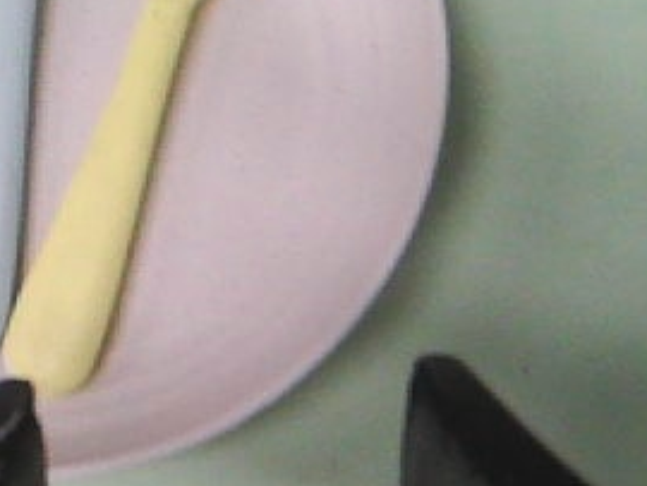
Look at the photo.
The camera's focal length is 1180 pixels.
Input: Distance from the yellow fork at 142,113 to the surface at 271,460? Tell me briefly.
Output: About 8.9 centimeters.
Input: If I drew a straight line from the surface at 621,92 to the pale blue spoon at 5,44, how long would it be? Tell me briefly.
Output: About 15.7 centimeters.
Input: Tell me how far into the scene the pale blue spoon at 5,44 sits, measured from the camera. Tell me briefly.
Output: I'd say 29.0 centimeters.
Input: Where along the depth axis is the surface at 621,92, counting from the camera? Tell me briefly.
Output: It's roughly 30.7 centimeters from the lens.
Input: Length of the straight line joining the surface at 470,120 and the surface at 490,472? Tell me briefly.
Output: My estimate is 21.7 centimeters.
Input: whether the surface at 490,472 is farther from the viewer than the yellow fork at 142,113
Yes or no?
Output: No.
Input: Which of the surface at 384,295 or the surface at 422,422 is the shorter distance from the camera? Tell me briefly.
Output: The surface at 422,422 is nearer.
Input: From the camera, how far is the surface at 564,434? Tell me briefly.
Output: Close to 29.1 centimeters.
